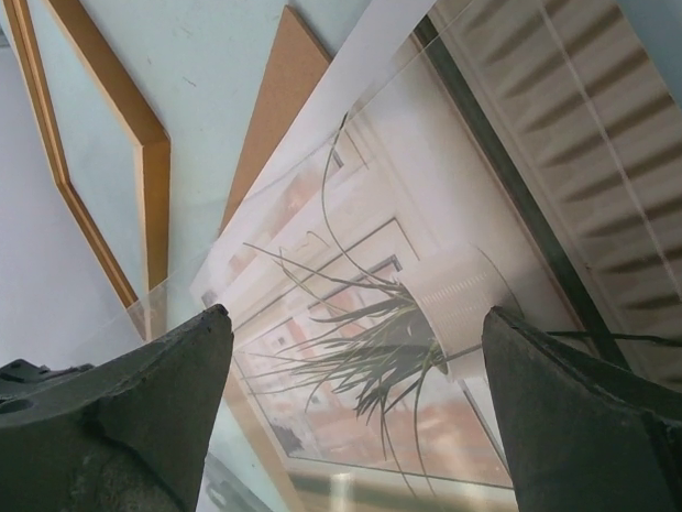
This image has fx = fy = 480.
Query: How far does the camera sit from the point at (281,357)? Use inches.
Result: It's roughly 12.4 in from the lens.
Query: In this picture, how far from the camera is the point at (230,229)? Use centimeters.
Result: Somewhere near 29.7 cm.
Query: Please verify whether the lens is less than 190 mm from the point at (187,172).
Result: no
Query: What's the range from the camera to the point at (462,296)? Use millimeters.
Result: I'd estimate 156 mm.
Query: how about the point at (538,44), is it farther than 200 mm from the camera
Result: no
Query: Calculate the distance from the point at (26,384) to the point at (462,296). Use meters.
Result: That's roughly 0.401 m.
